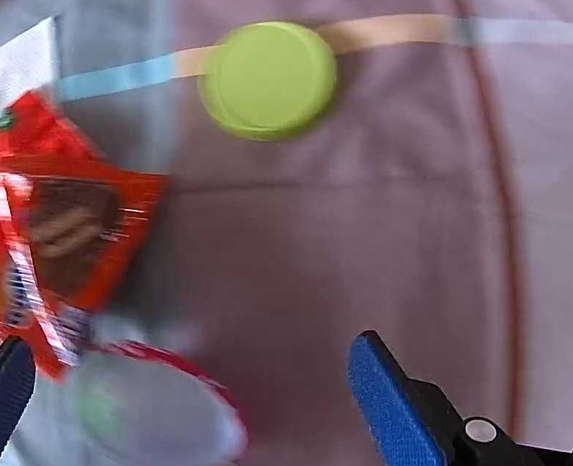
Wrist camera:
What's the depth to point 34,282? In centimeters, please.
15.1
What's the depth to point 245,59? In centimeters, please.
18.8
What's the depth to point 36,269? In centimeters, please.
15.2
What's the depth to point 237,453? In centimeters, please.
15.5
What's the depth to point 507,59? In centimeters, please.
17.9
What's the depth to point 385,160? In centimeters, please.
18.0
